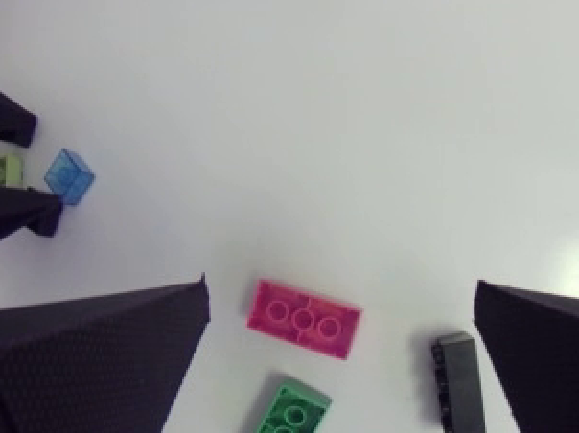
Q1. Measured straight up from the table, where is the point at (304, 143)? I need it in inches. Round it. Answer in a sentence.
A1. Its height is 0 inches.

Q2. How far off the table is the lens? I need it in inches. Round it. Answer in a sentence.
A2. It's 11 inches up.

